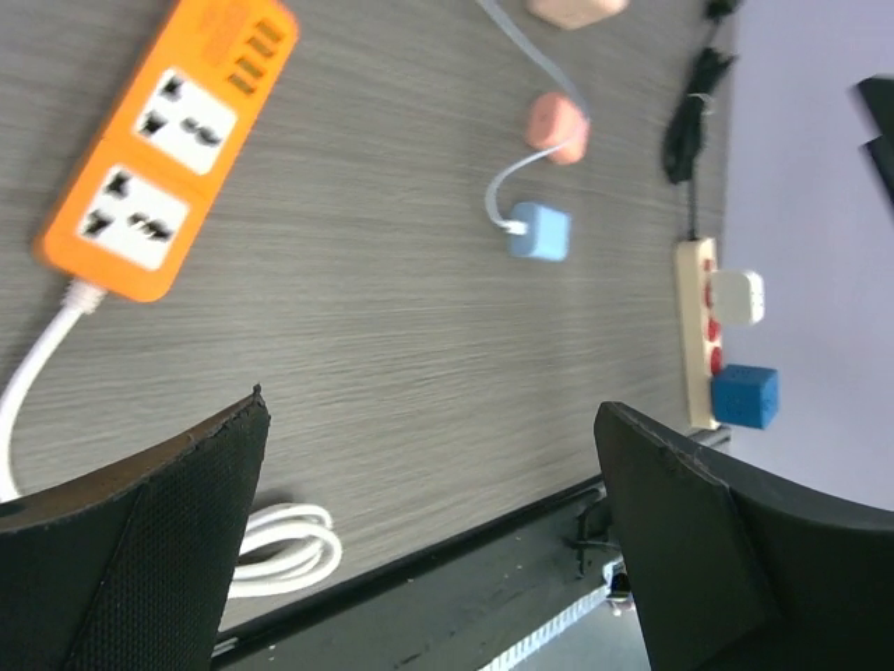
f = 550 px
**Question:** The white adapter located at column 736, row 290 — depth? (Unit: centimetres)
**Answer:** Approximately 62.0 centimetres.

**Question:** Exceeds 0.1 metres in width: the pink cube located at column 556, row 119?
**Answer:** no

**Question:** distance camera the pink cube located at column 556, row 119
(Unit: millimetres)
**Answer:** It's about 429 millimetres away.

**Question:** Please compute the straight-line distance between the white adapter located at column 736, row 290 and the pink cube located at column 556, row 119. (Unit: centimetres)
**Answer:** Approximately 33.1 centimetres.

